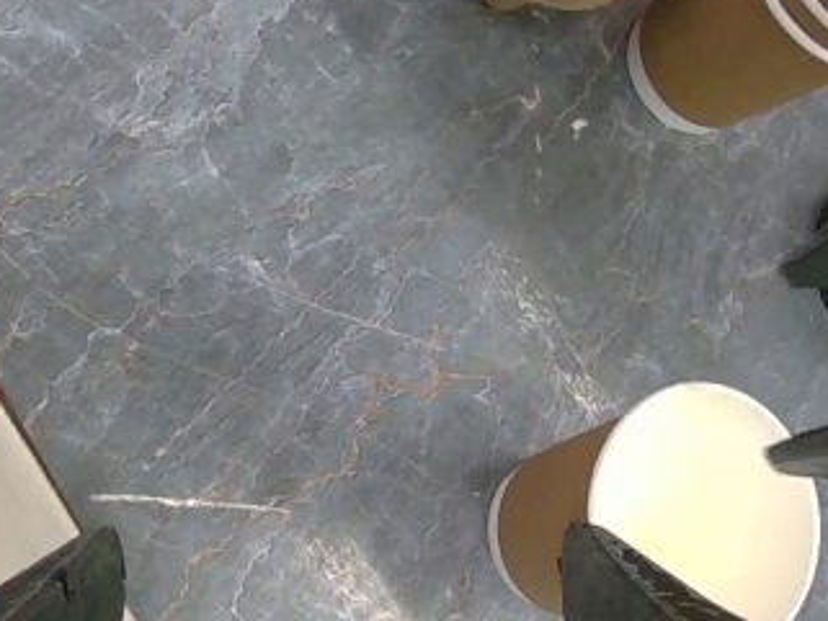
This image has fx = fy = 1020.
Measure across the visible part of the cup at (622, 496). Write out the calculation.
True size ≈ 11.1 cm
Endpoints: (502, 485), (818, 515)
Apparent size = √((818 - 502)² + (515 - 485)²) = 317 px
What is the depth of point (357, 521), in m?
0.372
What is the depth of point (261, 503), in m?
0.360
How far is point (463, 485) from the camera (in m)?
0.389
